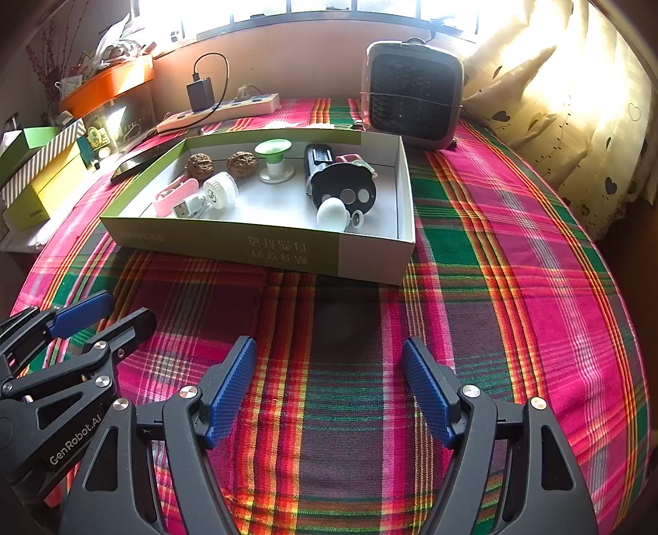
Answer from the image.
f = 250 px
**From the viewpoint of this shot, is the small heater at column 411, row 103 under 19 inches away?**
Yes

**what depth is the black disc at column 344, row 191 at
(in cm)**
16.2

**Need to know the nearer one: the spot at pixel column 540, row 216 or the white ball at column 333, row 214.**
white ball at column 333, row 214

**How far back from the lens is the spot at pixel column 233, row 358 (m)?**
0.094

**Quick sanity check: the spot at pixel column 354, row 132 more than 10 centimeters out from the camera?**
Yes

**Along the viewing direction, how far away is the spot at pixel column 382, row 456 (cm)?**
8.9

